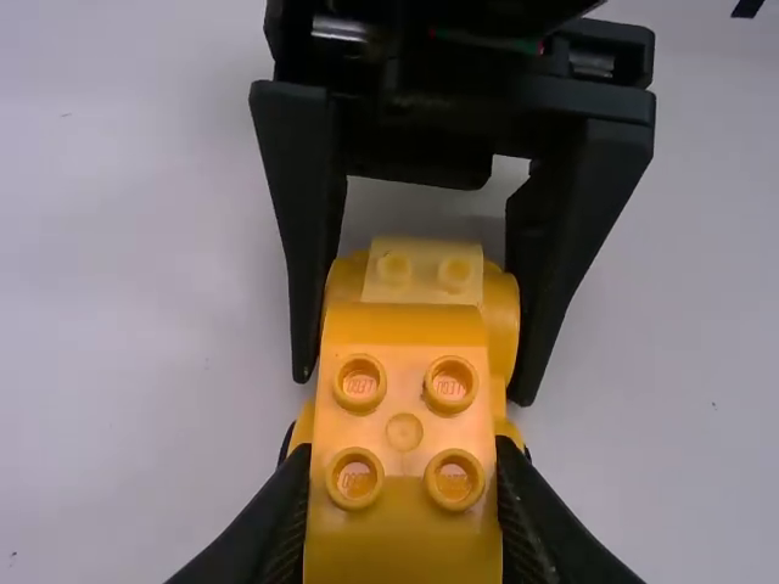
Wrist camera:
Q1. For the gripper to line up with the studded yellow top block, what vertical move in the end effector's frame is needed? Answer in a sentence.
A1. Relative to where the jaws point in the wrist view, the studded yellow top block is 1.5 cm up.

